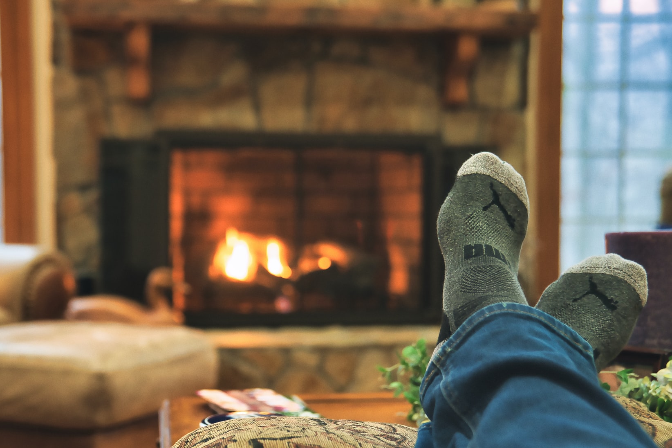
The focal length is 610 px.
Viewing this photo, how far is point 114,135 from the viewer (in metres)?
2.11

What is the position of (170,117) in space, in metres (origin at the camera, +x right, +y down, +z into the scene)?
(-0.58, -0.37, 2.14)

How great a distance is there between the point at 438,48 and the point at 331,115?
1.52 ft

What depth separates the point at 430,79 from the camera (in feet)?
7.41

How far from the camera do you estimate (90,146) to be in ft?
6.90

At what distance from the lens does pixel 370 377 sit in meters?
2.09

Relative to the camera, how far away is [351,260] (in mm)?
2238

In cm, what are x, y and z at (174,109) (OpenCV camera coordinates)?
(-56, -40, 214)

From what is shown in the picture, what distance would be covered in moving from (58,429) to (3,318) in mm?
431

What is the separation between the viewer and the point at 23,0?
2.21 meters

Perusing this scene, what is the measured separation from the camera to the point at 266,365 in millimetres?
2026

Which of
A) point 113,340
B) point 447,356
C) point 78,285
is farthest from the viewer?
point 78,285

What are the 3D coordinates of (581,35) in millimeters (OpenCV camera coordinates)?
(980, -752, 2482)

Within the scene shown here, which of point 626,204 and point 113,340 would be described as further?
point 626,204

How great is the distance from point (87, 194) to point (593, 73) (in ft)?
6.55

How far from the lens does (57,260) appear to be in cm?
151

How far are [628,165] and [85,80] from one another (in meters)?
2.11

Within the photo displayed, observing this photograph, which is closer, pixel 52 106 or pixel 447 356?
pixel 447 356

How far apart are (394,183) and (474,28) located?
1.96 feet

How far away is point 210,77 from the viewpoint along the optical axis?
215 centimetres

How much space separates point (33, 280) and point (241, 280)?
0.84 m

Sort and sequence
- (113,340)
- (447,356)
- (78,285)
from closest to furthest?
(447,356), (113,340), (78,285)

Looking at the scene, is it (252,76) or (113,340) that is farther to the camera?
(252,76)
